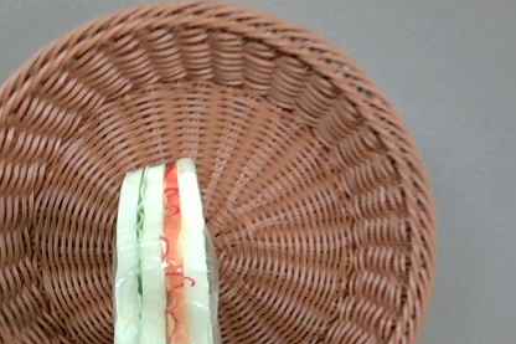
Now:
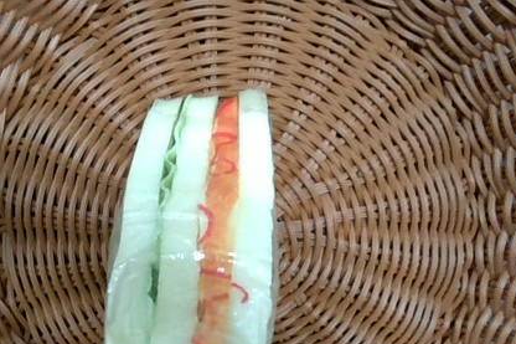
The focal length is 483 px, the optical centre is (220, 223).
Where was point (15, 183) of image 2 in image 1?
[46, 236]
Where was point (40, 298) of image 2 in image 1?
[72, 309]
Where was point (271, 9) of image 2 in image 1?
[190, 102]
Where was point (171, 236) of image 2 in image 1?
[147, 256]
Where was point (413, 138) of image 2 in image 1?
[295, 169]
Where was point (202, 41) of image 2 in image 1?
[151, 128]
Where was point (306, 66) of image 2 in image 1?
[218, 135]
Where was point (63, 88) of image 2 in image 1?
[68, 172]
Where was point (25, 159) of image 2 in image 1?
[50, 220]
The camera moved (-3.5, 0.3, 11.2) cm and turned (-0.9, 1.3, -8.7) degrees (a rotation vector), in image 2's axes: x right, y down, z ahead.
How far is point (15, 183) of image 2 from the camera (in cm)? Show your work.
Match in image 1: (46, 236)
Lens distortion: small
Corrected for the turn = (46, 236) rotated by (0.9, -1.3, 8.7) degrees = (34, 201)
Parallax in x = 34 - 15 = 19 px
Pixels from centre = 34 - 220 = -186 px
Depth = (focal length × move right - pixels from centre × move ahead) / parallax = (483 × (-3.5) - (-186) × 11.2) / 19 = (-1690.5 - (-2083.2)) / 19 = 392.7 / 19 = 20.7 cm
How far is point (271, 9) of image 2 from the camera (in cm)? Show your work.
Match in image 1: (190, 102)
Lens distortion: small
Corrected for the turn = (190, 102) rotated by (0.9, -1.3, 8.7) degrees = (198, 90)
Parallax in y = 90 - 9 = 81 px
Pixels from centre = 90 - 223 = -133 px
Depth = (focal length × move down - pixels from centre × move ahead) / parallax = (483 × 0.3 - (-133) × 11.2) / 81 = (144.9 - (-1489.6)) / 81 = 1634.5 / 81 = 20.2 cm
